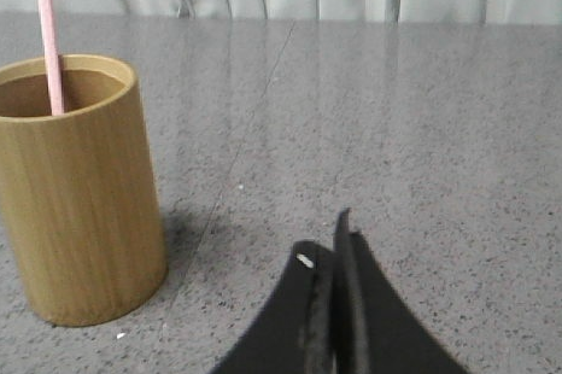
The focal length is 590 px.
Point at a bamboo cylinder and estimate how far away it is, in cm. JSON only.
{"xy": [71, 187], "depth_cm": 28.8}
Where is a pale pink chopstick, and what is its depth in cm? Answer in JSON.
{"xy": [44, 4], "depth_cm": 33.0}
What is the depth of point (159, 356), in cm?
31.1
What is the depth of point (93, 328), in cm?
32.7
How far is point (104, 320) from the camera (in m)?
0.33
